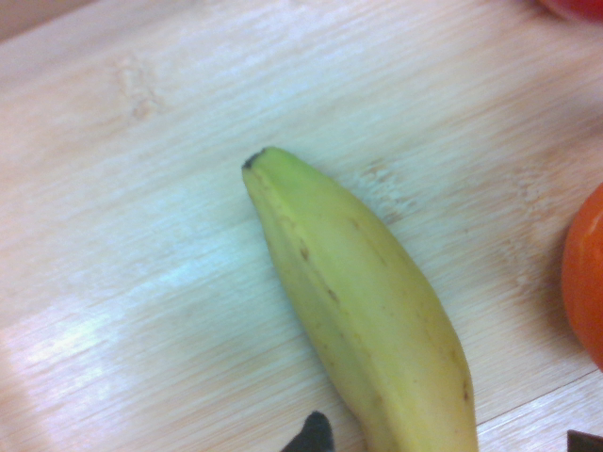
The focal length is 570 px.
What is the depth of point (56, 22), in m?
0.165
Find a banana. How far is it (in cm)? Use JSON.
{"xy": [378, 325], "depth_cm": 13.0}
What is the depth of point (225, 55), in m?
0.169
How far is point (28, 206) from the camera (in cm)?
16.4
